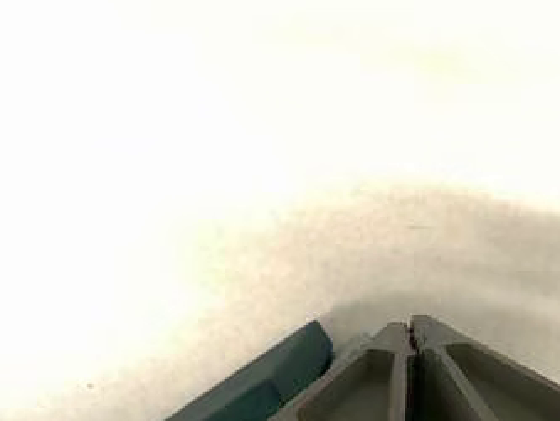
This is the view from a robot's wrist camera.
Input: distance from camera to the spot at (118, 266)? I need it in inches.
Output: 9.8
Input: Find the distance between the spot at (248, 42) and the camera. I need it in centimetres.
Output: 24.2
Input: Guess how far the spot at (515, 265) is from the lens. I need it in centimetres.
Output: 22.4
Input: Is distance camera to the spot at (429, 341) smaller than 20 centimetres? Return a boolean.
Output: True
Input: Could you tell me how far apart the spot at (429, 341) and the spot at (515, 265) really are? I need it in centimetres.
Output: 11.6
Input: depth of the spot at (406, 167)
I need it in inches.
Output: 9.1
